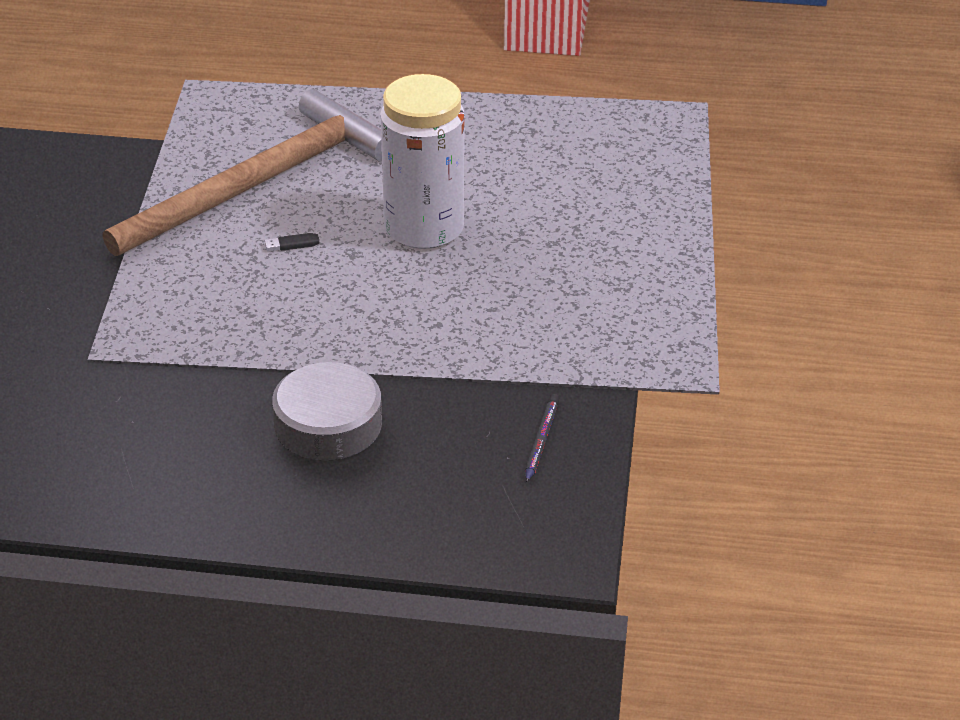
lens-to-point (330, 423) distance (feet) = 4.8
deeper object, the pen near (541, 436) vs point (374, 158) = point (374, 158)
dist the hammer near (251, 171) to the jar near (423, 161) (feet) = 0.7
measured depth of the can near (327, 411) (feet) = 4.8
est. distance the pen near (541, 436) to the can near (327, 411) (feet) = 0.6
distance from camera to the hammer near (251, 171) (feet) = 5.7
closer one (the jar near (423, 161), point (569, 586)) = point (569, 586)
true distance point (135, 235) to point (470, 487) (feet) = 1.4
